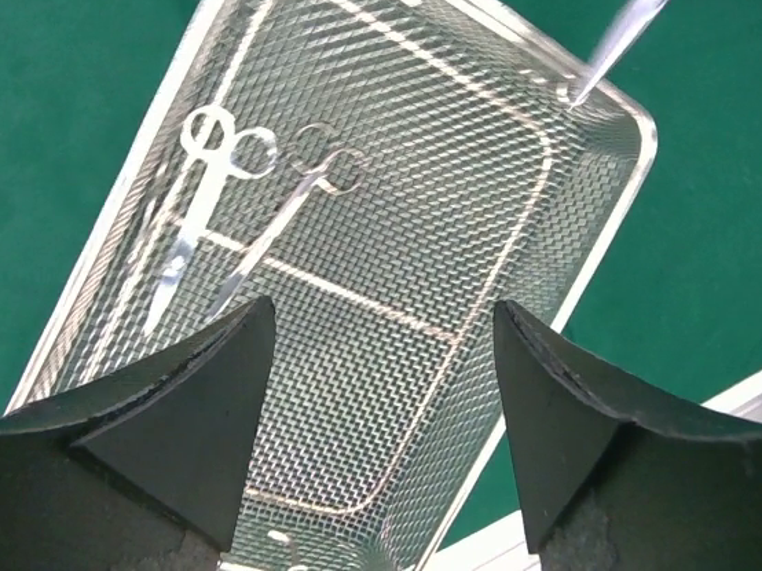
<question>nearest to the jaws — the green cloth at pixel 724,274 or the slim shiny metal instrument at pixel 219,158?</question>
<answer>The slim shiny metal instrument.</answer>
